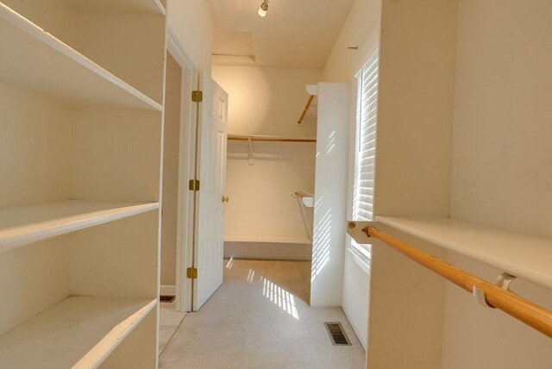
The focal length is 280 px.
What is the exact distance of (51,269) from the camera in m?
1.02

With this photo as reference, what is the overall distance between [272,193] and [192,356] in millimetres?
2440

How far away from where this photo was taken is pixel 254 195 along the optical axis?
396 centimetres

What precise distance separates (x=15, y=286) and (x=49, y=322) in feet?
0.51

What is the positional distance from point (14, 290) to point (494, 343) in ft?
4.91

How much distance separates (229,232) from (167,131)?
5.76 feet

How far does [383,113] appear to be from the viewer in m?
1.12

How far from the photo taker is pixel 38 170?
97 cm

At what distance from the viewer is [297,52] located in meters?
3.45

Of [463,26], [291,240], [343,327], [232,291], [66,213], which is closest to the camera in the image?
[66,213]

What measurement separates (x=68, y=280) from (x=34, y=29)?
96cm

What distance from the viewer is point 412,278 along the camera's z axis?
44.4 inches

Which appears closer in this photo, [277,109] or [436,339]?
[436,339]

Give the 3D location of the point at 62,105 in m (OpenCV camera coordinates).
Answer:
(-0.79, -0.29, 1.06)

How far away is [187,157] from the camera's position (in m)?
2.31

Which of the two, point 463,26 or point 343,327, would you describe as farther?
point 343,327

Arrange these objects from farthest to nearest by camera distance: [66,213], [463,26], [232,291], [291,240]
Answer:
1. [291,240]
2. [232,291]
3. [463,26]
4. [66,213]

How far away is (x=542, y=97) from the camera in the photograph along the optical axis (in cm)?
78

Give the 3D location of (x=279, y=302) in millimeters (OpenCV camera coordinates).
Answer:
(35, 1067, 2570)

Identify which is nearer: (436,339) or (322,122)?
(436,339)

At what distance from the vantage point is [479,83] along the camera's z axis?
40.0 inches

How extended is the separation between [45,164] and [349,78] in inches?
91.2

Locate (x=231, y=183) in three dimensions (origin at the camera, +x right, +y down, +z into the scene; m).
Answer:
(-0.62, -0.02, 3.96)
